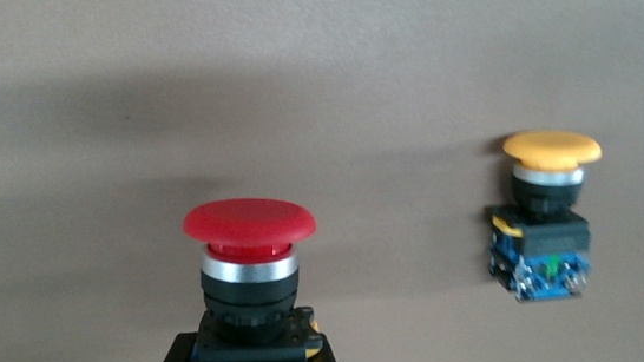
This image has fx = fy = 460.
1. Give an estimate of the overall length of the red button located at (250, 222).
A: 18 mm B: 37 mm
B
2. Okay, the yellow-capped button located at (545, 215) versus the red button located at (250, 222): which one's closer to the camera?
A: the red button B: the yellow-capped button
A
